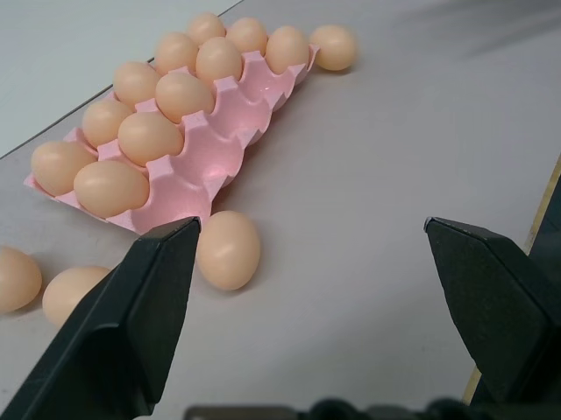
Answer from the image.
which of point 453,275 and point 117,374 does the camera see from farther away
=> point 453,275
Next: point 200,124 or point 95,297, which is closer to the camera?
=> point 95,297
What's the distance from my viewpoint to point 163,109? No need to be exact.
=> about 0.25 m
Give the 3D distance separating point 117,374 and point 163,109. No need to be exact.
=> about 0.22 m
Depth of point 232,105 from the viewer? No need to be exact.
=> about 0.27 m
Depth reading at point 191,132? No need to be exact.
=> about 0.24 m
